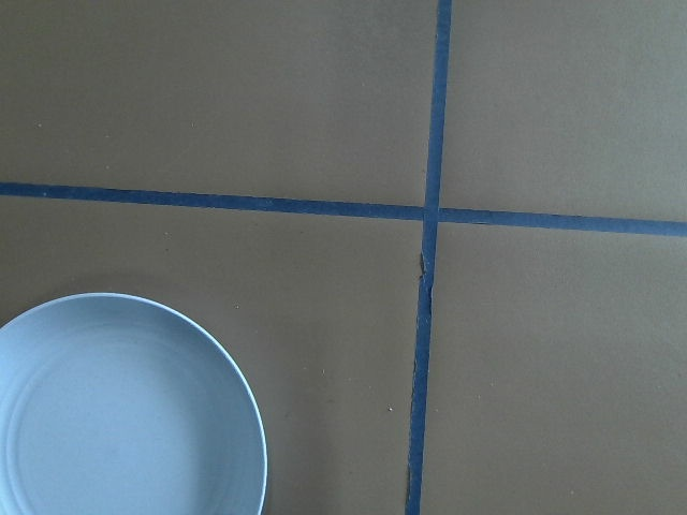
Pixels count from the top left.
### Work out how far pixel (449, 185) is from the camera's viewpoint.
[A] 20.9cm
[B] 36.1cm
[B]

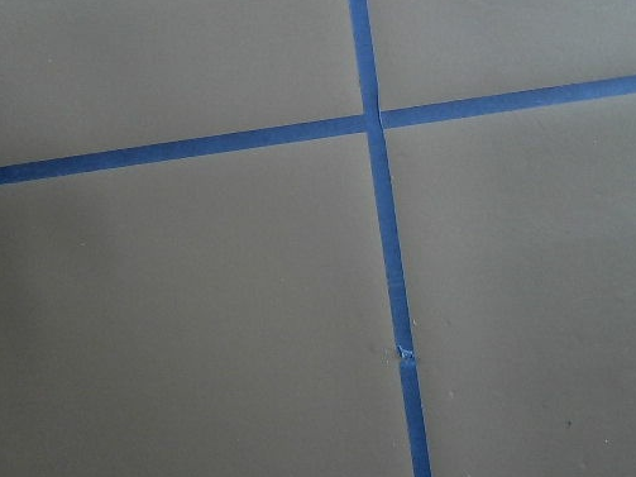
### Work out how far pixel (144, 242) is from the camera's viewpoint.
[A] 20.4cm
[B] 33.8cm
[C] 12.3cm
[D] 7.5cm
[B]

